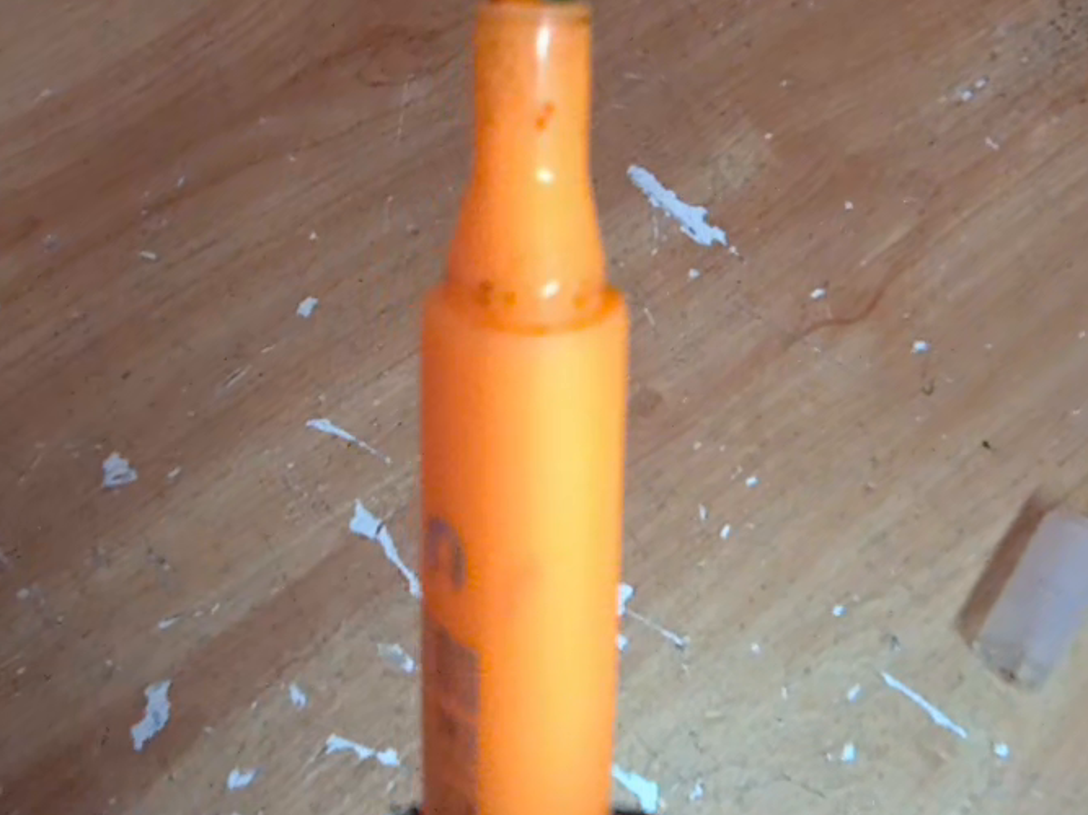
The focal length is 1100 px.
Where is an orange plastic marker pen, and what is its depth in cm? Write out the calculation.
Pixel: (527, 321)
Opposite edges: (423, 578), (617, 578)
Apparent size = 617 - 423 = 194 px
Physical size ≈ 1.4 cm
Depth = focal length × physical size / apparent size = 1100 × 1.4 / 194 = 7.9 cm
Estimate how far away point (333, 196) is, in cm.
25.3
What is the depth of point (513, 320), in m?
0.074
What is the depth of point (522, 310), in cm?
7.4
